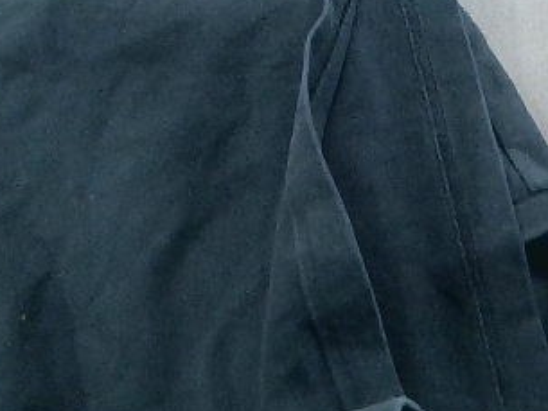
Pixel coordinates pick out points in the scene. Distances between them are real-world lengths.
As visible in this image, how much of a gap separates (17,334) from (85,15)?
0.130 meters

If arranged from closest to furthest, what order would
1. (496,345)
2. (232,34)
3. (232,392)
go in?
1. (496,345)
2. (232,392)
3. (232,34)

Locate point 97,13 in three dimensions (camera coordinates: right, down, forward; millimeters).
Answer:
(-71, -79, 349)

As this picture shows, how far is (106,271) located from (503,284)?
0.484 ft

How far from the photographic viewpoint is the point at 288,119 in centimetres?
31.6

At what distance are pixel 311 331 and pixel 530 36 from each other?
13.8 cm

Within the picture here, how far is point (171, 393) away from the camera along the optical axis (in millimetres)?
309

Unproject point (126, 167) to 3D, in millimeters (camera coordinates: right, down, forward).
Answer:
(-56, -15, 328)

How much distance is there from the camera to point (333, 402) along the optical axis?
290mm

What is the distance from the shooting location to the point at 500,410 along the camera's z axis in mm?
275

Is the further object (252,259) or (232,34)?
(232,34)

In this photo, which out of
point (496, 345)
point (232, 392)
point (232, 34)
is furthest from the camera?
point (232, 34)

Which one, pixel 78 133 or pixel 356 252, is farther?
pixel 78 133

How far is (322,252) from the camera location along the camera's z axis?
295 millimetres

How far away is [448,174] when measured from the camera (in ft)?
0.957

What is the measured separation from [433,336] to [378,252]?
0.116 feet

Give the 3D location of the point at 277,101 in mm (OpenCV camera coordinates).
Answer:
(1, -40, 319)

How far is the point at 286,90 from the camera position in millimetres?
319

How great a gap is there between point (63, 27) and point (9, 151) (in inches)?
2.17

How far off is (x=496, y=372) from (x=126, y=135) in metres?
0.166

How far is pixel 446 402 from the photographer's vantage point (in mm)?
280

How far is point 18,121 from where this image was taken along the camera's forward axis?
0.348m

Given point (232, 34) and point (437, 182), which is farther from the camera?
point (232, 34)
